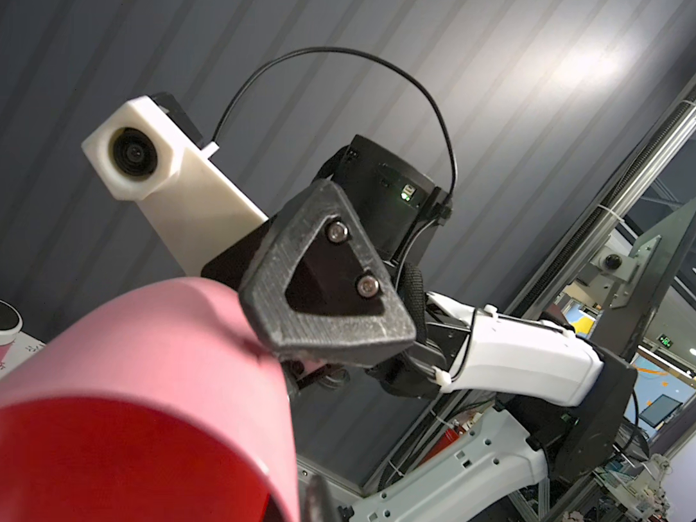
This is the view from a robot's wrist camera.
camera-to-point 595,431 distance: 42.7 centimetres
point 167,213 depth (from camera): 18.8 centimetres
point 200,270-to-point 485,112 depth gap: 46.5 centimetres
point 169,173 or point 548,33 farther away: Point 548,33
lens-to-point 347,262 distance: 16.0 centimetres
